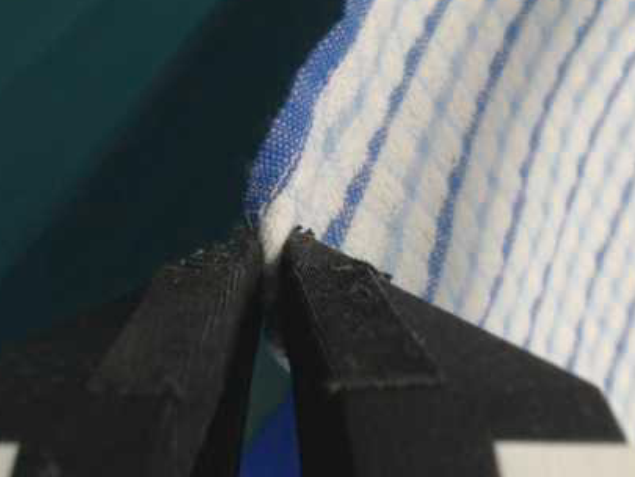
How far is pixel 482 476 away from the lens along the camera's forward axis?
0.079 meters

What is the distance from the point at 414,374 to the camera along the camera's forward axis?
0.098 metres

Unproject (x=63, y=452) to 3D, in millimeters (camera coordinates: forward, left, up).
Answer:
(82, 21, -18)

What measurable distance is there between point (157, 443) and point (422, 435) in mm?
23

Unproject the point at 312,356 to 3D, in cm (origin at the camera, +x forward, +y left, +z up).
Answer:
(11.4, 0.1, -1.3)

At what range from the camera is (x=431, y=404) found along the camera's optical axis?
9.2cm

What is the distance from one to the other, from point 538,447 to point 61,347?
4.8cm

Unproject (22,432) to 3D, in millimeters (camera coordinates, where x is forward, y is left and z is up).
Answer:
(87, 26, -17)

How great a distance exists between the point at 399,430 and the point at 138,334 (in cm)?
3.4

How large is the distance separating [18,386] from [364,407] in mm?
32

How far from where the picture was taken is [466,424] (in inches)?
3.52

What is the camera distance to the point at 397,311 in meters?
0.116

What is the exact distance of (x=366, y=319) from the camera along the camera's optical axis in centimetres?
11.5

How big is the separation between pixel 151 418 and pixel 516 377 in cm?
3.5

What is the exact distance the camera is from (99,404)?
0.090 metres

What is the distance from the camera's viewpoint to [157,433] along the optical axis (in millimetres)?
86

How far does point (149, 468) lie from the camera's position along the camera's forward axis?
0.081 m

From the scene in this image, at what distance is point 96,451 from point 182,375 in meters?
0.016
